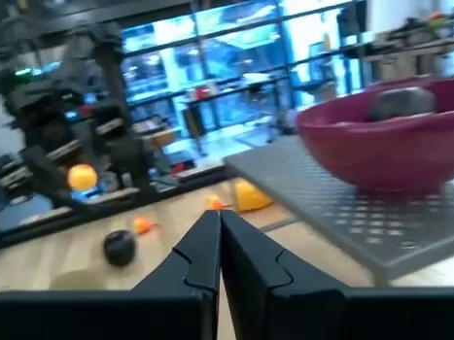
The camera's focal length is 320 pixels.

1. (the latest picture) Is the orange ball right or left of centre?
left
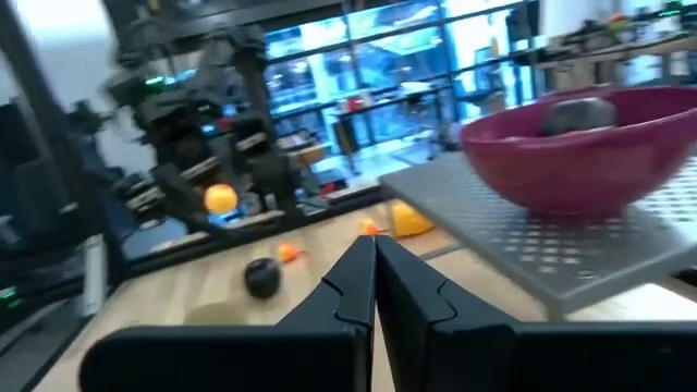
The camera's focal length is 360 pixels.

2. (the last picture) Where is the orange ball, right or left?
left
